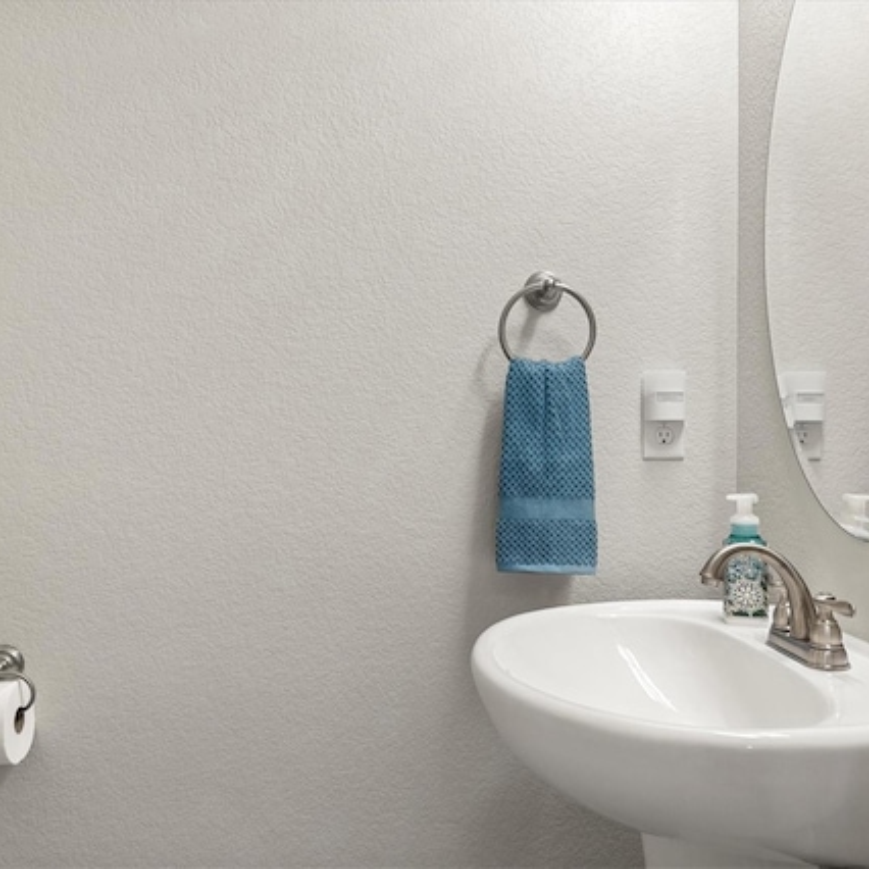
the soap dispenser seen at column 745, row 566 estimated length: 0.19 m.
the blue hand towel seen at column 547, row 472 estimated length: 0.34 m.
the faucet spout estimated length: 0.15 m.
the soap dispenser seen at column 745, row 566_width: 0.06 m.
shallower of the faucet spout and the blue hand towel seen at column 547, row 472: The faucet spout.
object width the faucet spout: 0.03 m.
